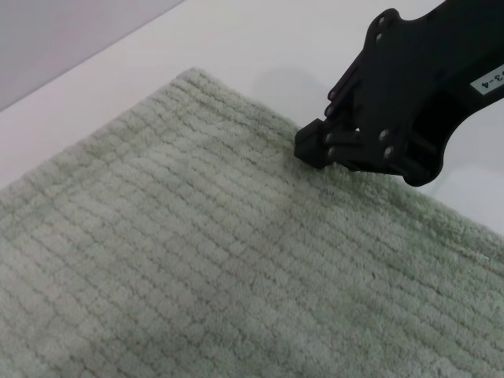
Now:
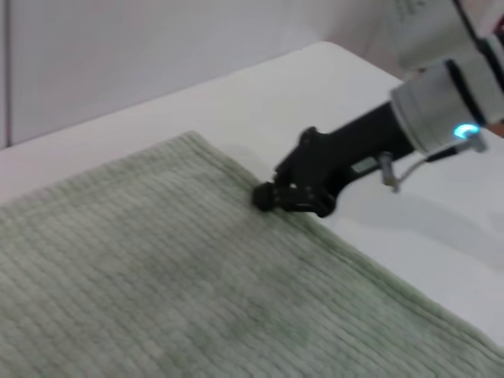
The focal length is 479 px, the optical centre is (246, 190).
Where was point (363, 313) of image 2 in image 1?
out of view
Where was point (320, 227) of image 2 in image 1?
[417, 198]
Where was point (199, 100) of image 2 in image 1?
[209, 11]
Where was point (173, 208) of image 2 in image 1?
[166, 211]
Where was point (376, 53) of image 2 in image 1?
out of view
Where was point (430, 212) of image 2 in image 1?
out of view
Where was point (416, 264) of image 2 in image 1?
out of view
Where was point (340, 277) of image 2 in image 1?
[466, 292]
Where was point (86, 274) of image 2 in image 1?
[19, 369]
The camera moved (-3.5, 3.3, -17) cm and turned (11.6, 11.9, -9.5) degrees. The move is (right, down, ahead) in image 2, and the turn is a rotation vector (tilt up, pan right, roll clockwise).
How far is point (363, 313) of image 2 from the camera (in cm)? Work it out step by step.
Match in image 1: out of view, so can't triangulate
Depth: about 37.0 cm
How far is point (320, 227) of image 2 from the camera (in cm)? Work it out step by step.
Match in image 1: (417, 198)
Lens distortion: small
Corrected for the turn = (417, 198) rotated by (-11.6, -11.9, 9.5) degrees = (303, 313)
Disparity in y = 313 - 227 = 86 px
Pixels from centre = 313 - 190 = 123 px
Depth = (focal length * move down - pixels from centre * move ahead) / disparity = (479 * 3.3 - 123 * (-17)) / 86 = (1580.7 - (-2091)) / 86 = 3671.7 / 86 = 42.7 cm
